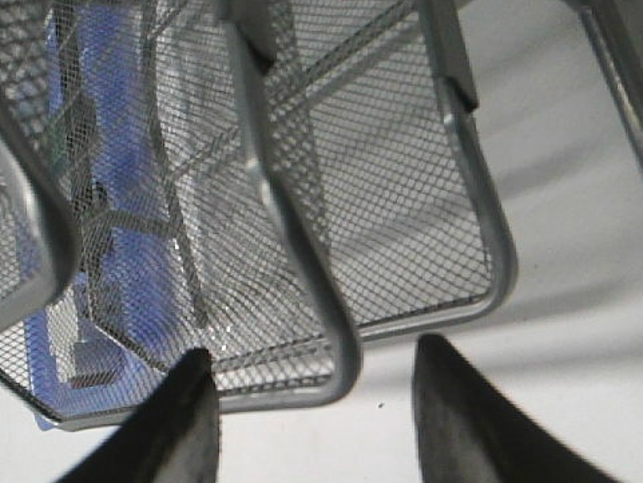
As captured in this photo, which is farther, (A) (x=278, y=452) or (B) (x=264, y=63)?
(A) (x=278, y=452)

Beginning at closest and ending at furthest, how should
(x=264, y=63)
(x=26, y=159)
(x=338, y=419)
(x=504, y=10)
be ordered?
1. (x=26, y=159)
2. (x=264, y=63)
3. (x=504, y=10)
4. (x=338, y=419)

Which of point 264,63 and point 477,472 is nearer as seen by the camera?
point 477,472

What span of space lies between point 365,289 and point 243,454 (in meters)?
0.15

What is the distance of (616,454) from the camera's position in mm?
203

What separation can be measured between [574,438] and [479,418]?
0.481 feet

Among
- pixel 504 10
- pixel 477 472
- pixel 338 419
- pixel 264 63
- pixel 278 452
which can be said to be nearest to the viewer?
pixel 477 472

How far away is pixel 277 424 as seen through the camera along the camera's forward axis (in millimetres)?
344

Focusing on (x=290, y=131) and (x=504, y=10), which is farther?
(x=504, y=10)

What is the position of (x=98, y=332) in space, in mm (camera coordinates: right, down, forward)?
(-112, 46, 332)

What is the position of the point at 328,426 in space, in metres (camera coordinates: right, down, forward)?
(0.003, 0.085, 0.309)

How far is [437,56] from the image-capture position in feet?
0.51

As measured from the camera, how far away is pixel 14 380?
0.31 metres

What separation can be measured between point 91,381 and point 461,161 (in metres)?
0.23

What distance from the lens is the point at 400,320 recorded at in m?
0.21

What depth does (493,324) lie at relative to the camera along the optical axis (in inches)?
9.28

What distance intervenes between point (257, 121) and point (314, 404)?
2.65 inches

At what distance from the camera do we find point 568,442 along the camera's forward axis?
0.22m

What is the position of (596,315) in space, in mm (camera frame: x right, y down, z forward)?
(84, 22, 206)

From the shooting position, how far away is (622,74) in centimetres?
18.8

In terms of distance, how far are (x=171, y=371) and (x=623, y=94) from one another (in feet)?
0.50

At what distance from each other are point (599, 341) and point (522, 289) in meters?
0.03

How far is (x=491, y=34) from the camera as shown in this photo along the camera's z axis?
0.763 feet
